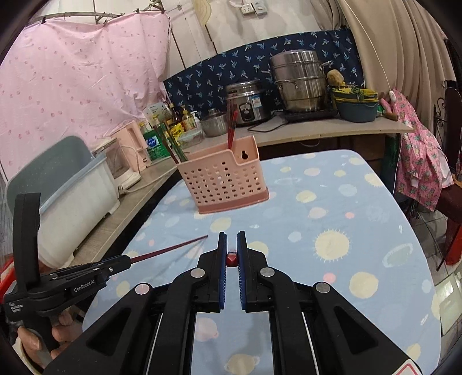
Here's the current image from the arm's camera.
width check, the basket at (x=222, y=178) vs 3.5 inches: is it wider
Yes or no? yes
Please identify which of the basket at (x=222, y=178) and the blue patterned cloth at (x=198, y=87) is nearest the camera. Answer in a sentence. Between the basket at (x=222, y=178) and the blue patterned cloth at (x=198, y=87), the one more in the foreground is the basket.
